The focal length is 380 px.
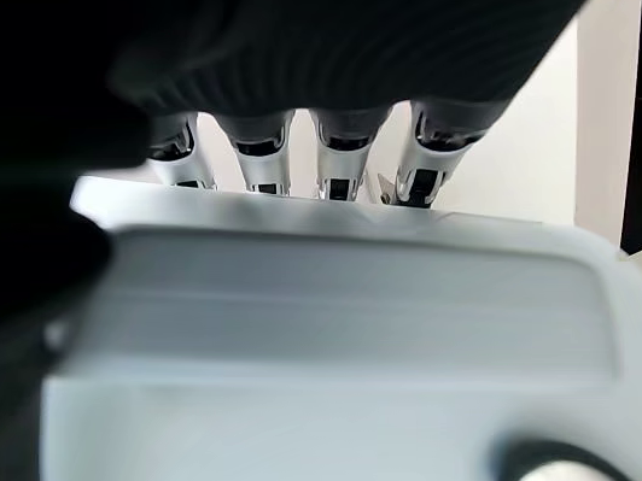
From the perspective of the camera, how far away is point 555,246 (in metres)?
0.085

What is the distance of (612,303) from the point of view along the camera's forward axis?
85 mm

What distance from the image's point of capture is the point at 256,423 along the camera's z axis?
7.9cm

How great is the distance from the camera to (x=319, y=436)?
0.273 ft

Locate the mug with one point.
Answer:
(337, 411)

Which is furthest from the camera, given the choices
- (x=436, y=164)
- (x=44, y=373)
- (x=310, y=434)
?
(x=436, y=164)

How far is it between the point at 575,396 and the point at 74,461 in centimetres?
10.1

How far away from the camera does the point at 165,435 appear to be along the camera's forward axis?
0.240 feet

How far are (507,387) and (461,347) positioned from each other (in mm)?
12

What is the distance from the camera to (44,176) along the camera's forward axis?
0.154 ft

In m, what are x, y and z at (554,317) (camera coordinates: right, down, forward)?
(0.048, 0.016, 0.085)

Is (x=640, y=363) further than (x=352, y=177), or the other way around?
(x=352, y=177)

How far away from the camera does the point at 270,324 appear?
0.081 metres

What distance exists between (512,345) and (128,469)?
0.280 feet

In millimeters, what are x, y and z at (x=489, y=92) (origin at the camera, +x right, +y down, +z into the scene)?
(32, -29, 80)

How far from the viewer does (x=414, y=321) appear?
0.095 meters
